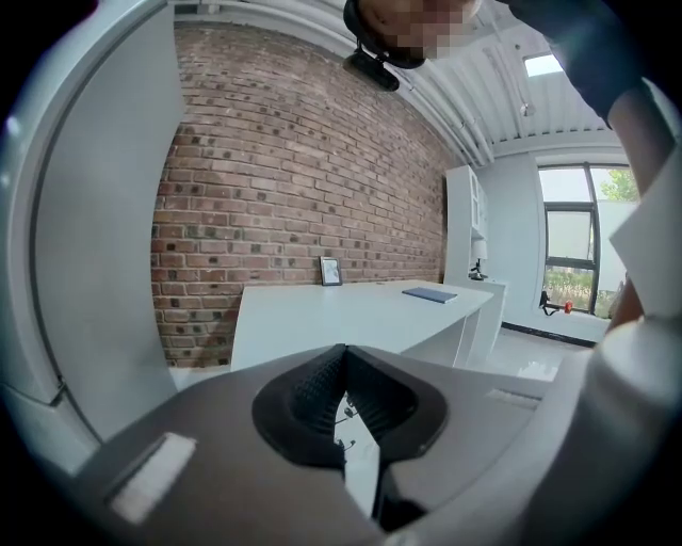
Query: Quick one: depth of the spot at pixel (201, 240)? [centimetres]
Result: 50.9 centimeters.
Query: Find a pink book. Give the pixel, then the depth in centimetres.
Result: I can't tell, because I don't see any pink book.
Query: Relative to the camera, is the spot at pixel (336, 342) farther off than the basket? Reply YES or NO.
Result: The camera can't see the basket from here.
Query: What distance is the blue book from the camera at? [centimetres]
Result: 61.7 centimeters.
